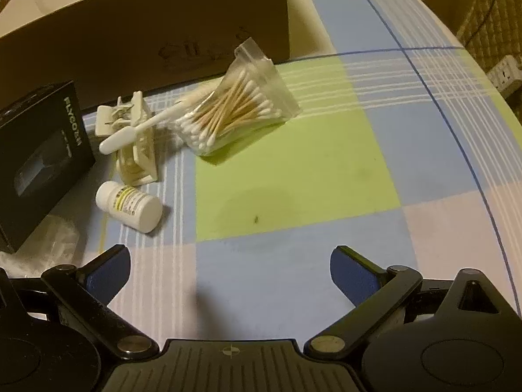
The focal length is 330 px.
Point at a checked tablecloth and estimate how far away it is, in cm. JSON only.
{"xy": [342, 174], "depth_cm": 23.8}
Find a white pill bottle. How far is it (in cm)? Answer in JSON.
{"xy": [130, 207], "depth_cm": 22.1}
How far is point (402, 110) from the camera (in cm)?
26.1
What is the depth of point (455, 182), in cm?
21.5
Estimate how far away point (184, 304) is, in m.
0.204
